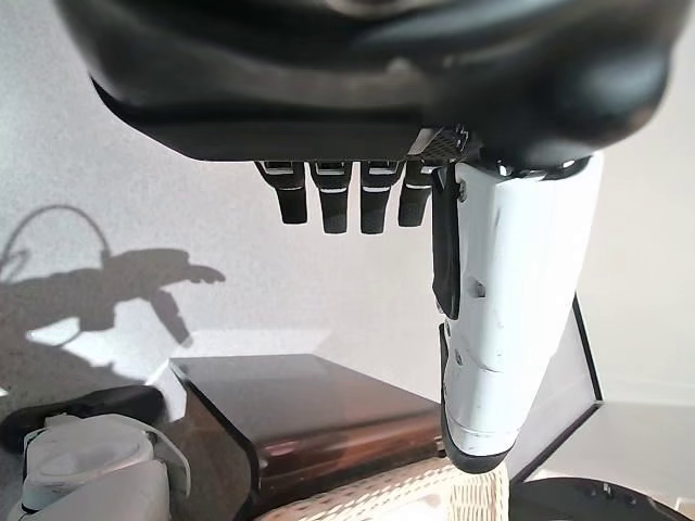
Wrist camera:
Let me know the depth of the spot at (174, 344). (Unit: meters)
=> 0.580 m
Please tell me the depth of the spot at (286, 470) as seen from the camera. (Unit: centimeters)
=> 28.6 cm
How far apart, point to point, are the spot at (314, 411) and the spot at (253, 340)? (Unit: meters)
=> 0.320 m
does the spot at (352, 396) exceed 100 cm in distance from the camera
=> nope
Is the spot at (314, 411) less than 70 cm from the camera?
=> yep
